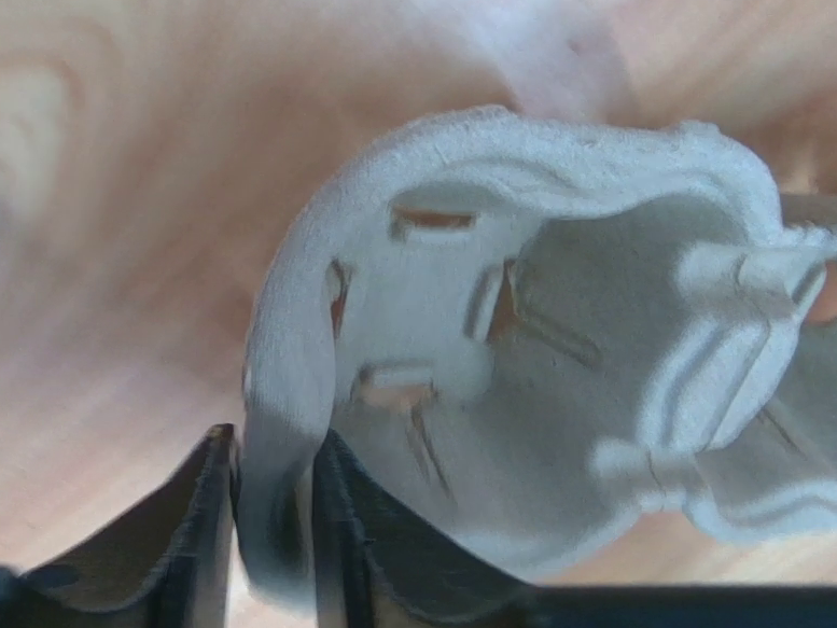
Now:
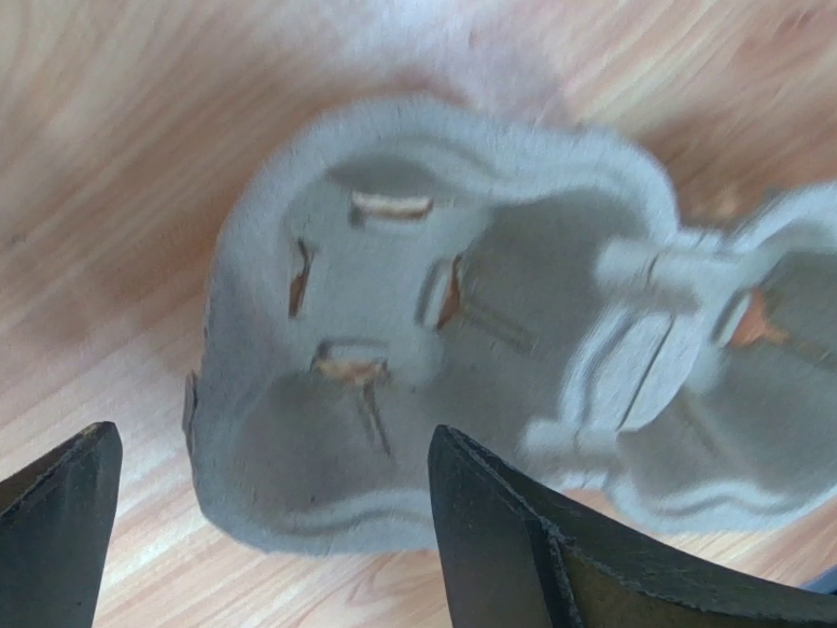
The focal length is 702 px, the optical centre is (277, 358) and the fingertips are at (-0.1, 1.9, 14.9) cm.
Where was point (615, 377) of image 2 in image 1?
[703, 395]
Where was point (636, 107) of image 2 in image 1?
[747, 95]
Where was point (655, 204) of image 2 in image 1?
[759, 206]
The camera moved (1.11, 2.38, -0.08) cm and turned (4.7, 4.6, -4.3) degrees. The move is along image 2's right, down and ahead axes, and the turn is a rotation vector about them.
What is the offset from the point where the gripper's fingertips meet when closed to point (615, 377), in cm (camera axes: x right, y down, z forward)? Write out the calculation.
In image 1: (703, 395)
Lens distortion: small
Corrected for the turn = (703, 395) rotated by (-4.7, -4.6, 4.3) degrees = (627, 479)
Shift in y = 479 - 377 = 102 px
Pixels from centre = 479 - 358 = 121 px
Depth = (focal length · move down - pixels from centre · move ahead) / shift = (702 · 2.38 - 121 · (-0.08)) / 102 = (1670.76 - (-9.68)) / 102 = 1680.44 / 102 = 16.5 cm
Right of the camera = (x - centre x) · depth / focal length = (615 - 277) · 16.5 / 702 = 7.9 cm
Down from the camera = (y - centre y) · depth / focal length = (377 - 358) · 16.5 / 702 = 0.4 cm
Offset = (right, down, depth) - fingertips = (7.9, 0.4, 16.5) - (-0.1, 1.9, 14.9) = (8.0, -1.5, 1.6) cm
If I closed now, would that point be between the fingertips? no
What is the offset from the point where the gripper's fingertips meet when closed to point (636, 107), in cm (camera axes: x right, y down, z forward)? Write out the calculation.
In image 1: (747, 95)
Lens distortion: small
Corrected for the turn = (747, 95) rotated by (-4.7, -4.6, 4.3) degrees = (674, 201)
Shift in y = 201 - 107 = 94 px
Pixels from centre = 201 - 358 = -157 px
Depth = (focal length · move down - pixels from centre · move ahead) / shift = (702 · 2.38 - (-157) · (-0.08)) / 94 = (1670.76 - 12.56) / 94 = 1658.2 / 94 = 17.6 cm
Right of the camera = (x - centre x) · depth / focal length = (636 - 277) · 17.6 / 702 = 9.0 cm
Down from the camera = (y - centre y) · depth / focal length = (107 - 358) · 17.6 / 702 = -6.3 cm
Offset = (right, down, depth) - fingertips = (9.0, -6.3, 17.6) - (-0.1, 1.9, 14.9) = (9.1, -8.2, 2.7) cm
If I closed now, would that point be between the fingertips? no
